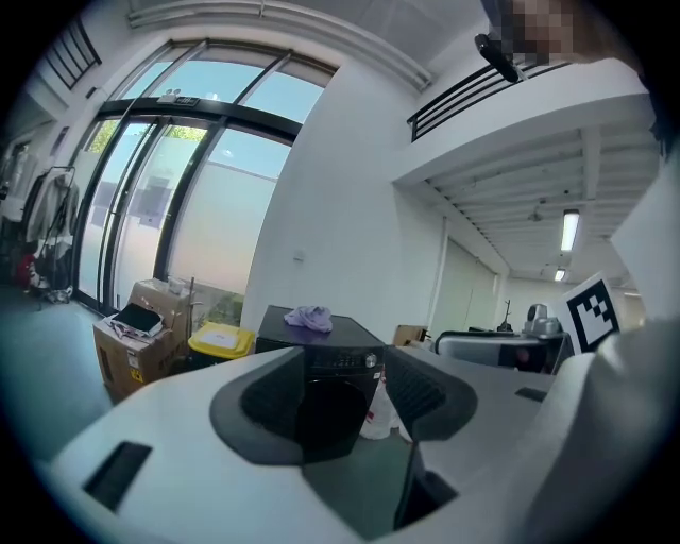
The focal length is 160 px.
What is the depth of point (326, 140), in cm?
136.7
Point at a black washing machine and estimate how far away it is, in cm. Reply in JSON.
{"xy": [345, 357], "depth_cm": 61.5}
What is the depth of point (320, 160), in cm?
136.1
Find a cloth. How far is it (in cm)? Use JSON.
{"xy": [315, 318], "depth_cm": 76.5}
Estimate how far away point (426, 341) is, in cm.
193.6
